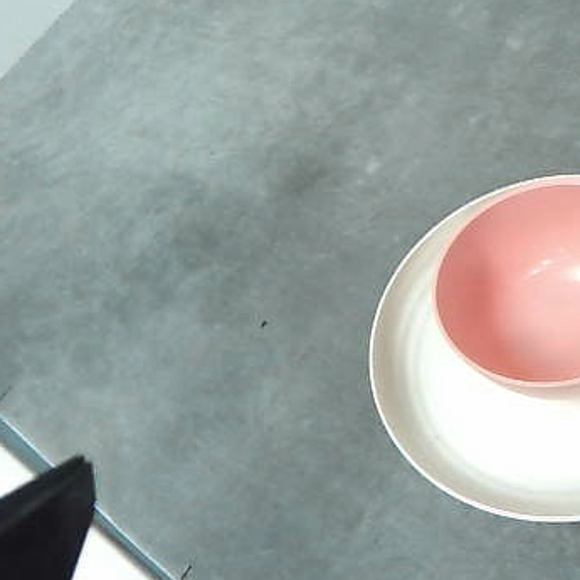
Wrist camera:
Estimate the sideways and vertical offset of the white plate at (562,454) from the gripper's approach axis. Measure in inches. right: 3.8 in and down: 5.6 in
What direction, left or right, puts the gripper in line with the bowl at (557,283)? right
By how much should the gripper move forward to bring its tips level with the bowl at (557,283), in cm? 30.0 cm
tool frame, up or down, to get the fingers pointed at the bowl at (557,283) down
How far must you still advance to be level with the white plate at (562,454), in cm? 22.5 cm
